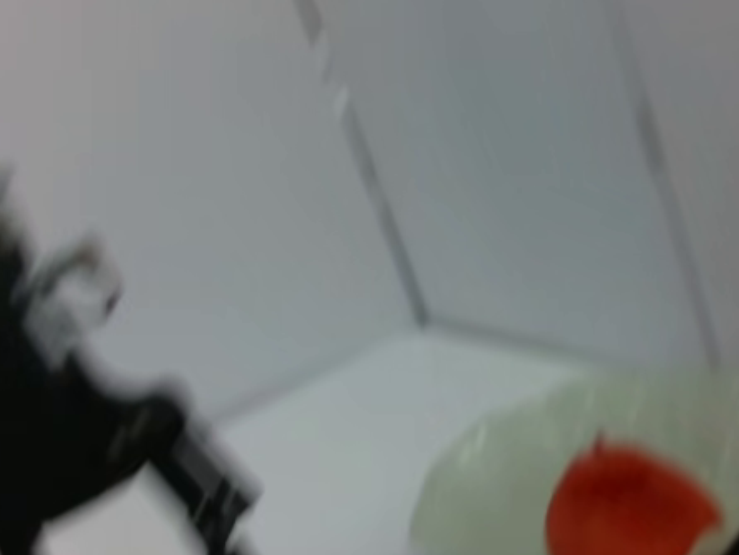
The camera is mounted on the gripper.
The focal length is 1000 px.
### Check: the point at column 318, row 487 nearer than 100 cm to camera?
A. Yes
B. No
A.

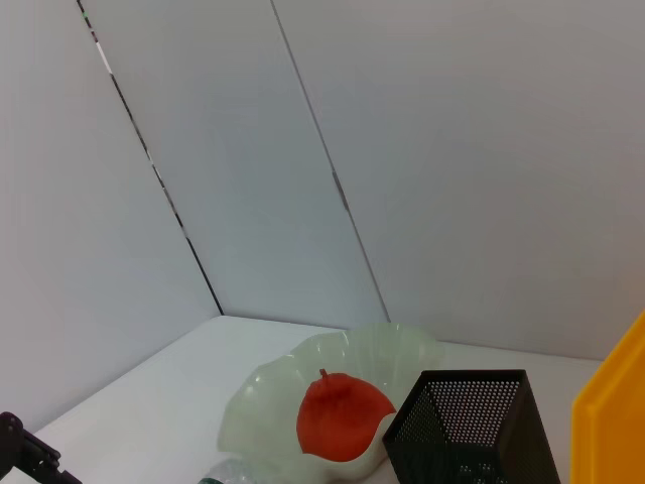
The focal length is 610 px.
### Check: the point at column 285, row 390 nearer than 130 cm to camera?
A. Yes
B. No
A.

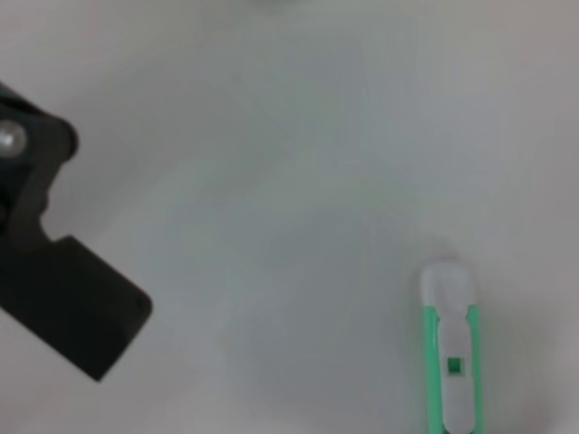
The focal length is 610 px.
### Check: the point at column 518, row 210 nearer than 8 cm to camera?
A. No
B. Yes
A.

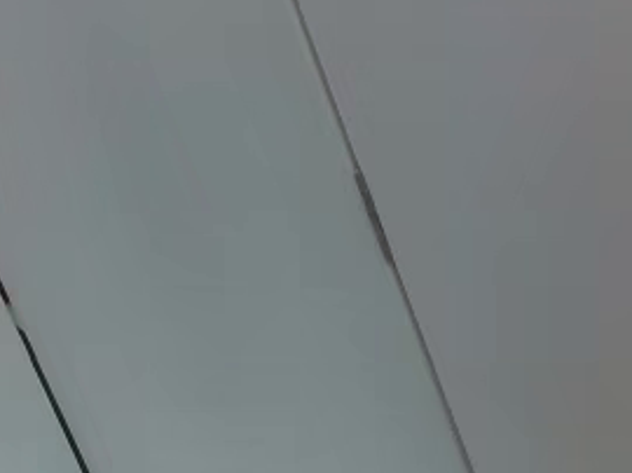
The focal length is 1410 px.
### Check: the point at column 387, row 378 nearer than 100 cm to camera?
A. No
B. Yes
B.

